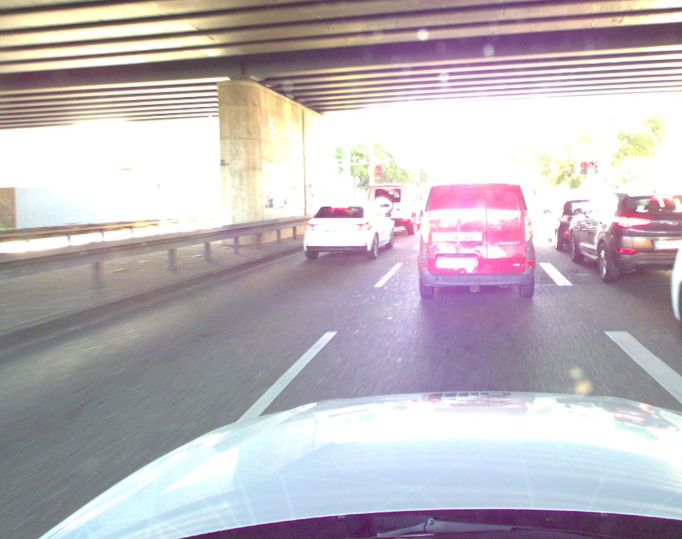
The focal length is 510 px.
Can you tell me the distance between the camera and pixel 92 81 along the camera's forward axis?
59.7 feet

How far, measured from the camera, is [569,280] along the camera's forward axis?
28.1ft

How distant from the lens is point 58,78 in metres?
18.7

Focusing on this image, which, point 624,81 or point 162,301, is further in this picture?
point 624,81

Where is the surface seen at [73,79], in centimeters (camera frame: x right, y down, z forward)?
(-833, -615, 1835)

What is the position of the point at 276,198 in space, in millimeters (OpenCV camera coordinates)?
(-1884, -2256, 16952)

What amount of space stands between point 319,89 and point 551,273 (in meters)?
11.9

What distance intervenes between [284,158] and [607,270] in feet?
39.4

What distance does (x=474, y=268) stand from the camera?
720 cm

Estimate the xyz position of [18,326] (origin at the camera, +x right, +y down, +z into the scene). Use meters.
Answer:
(-3.34, 0.54, 6.68)

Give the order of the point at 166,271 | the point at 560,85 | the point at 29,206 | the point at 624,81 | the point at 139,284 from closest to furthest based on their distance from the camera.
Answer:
the point at 139,284 < the point at 166,271 < the point at 624,81 < the point at 560,85 < the point at 29,206

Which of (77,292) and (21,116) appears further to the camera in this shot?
(21,116)

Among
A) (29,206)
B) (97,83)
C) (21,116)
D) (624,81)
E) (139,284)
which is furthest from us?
(29,206)

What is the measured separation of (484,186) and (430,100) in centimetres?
1376

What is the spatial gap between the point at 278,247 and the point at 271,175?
118 inches

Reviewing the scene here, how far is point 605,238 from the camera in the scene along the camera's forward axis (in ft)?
25.7

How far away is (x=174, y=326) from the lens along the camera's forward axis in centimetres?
694

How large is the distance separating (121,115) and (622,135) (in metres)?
61.0

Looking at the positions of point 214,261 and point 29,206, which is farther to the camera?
point 29,206

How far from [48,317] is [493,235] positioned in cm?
555

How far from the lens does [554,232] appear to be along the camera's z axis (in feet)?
44.8

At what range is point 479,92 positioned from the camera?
17.9 metres

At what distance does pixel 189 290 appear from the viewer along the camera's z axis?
9372mm
